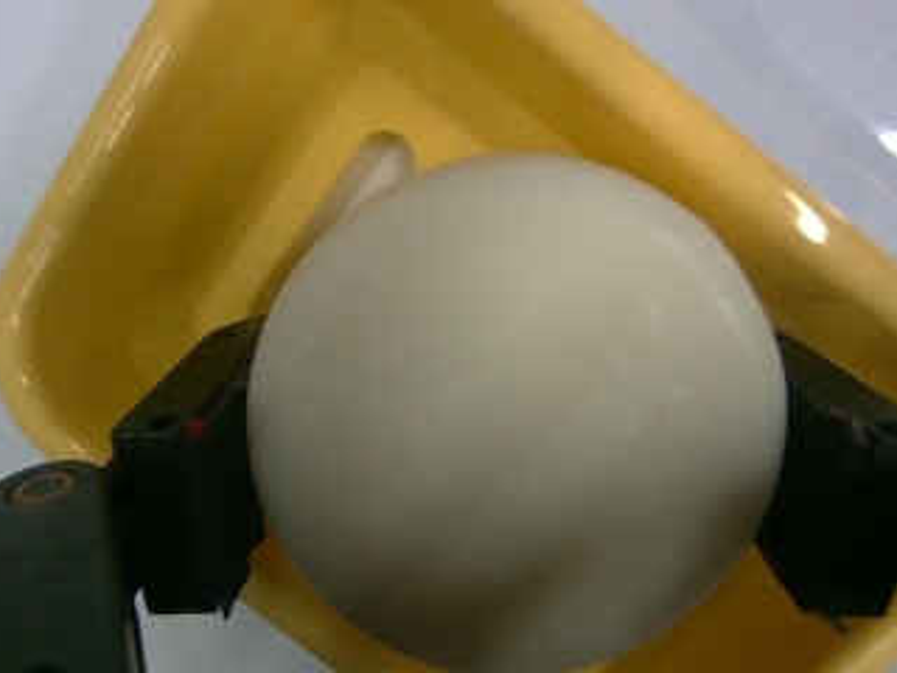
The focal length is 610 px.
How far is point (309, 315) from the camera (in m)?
0.07
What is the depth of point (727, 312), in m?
0.07
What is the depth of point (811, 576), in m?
0.07
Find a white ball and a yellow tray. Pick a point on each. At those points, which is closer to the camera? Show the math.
White ball: pixel (517, 399), depth ≈ 6.9 cm
Yellow tray: pixel (256, 88), depth ≈ 9.4 cm
Depths: 6.9 < 9.4
Closer: white ball
